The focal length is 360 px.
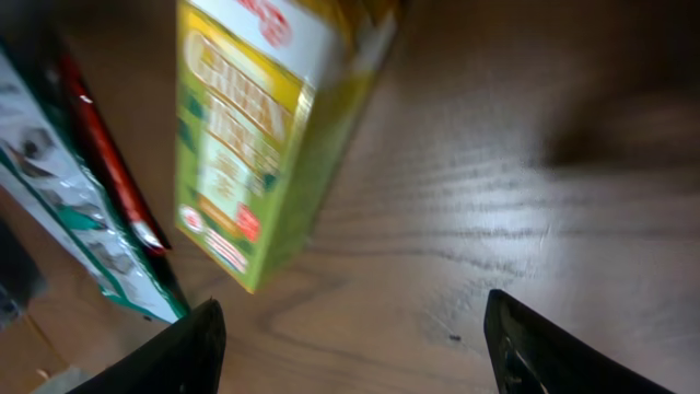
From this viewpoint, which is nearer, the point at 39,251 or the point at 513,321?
the point at 513,321

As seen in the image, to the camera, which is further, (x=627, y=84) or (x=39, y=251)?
(x=39, y=251)

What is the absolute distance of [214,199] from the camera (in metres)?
0.145

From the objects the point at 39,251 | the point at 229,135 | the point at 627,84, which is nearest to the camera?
the point at 627,84

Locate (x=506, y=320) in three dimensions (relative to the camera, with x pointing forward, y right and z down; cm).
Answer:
(8.2, 3.7, 2.9)

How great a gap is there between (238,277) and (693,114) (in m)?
0.166

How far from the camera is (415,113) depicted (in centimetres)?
12.7

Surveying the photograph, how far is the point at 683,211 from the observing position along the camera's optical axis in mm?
100

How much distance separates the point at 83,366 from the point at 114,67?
32.92 inches

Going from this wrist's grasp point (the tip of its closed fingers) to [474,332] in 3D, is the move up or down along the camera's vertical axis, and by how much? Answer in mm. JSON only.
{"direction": "down", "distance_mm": 27}

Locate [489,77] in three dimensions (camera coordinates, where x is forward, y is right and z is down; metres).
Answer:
(0.110, 0.044, -0.037)

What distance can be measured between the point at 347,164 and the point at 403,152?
0.088ft

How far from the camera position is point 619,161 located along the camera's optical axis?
0.335 feet

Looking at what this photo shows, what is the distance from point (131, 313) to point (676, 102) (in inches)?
19.18

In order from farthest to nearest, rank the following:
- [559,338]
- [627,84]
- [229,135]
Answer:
[229,135]
[627,84]
[559,338]

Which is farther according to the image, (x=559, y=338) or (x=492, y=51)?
(x=492, y=51)

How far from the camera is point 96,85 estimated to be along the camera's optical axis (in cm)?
22.5

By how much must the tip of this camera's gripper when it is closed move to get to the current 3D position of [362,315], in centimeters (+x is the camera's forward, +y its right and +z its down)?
(10.0, 0.9, 3.1)

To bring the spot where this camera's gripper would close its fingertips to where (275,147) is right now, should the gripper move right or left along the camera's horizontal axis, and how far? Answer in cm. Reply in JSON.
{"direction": "left", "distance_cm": 2.2}

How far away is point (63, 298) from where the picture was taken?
557 mm

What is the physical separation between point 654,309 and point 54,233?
1.323 ft

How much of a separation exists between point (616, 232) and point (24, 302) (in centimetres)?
74.7

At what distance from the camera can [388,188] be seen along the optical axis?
14.7 centimetres

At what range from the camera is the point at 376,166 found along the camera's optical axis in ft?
0.478

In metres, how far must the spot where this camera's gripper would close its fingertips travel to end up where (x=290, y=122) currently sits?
0.059

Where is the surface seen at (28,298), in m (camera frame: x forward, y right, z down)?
(0.553, -0.499, 0.161)

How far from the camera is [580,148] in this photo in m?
0.106
